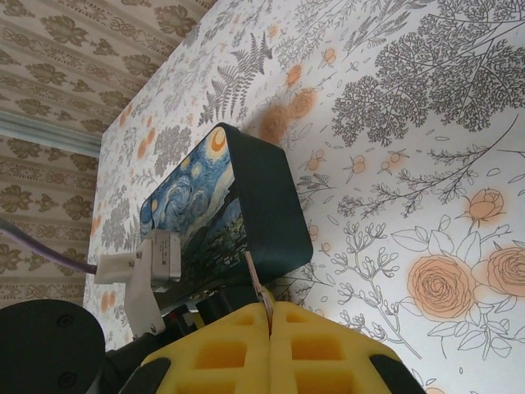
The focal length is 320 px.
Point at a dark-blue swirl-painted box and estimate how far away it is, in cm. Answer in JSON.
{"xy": [228, 200], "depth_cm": 25.0}
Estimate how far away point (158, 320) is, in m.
0.221
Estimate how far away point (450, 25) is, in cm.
22.3
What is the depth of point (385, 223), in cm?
23.2
